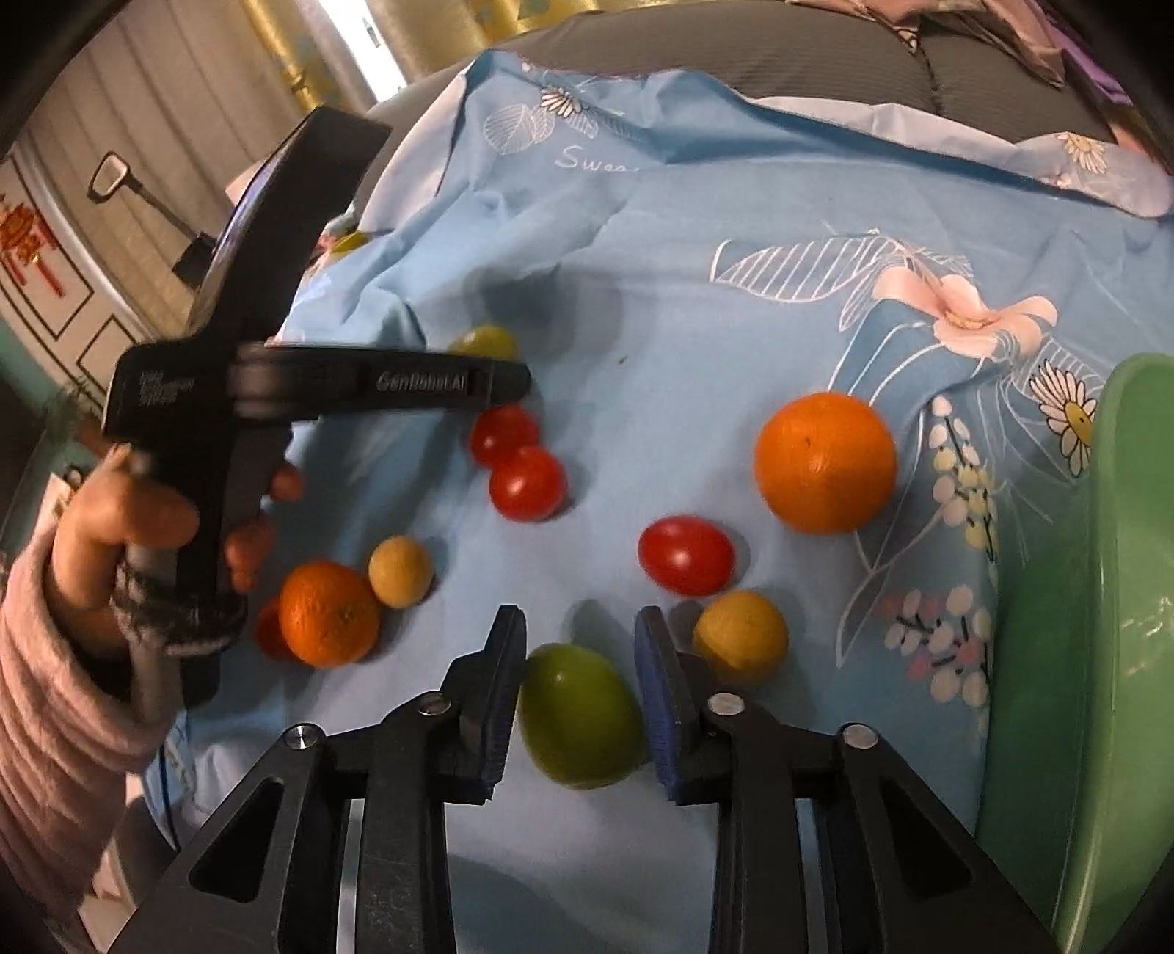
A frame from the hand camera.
If a loop walks image rows from top to bottom, which of the green fruit located at (580,720) or the red tomato located at (687,555) does it hit last?
The green fruit.
With a dark bar growing down from the image's top, would the red tomato located at (687,555) stay uncovered longer than the green fruit located at (580,720)?
No.
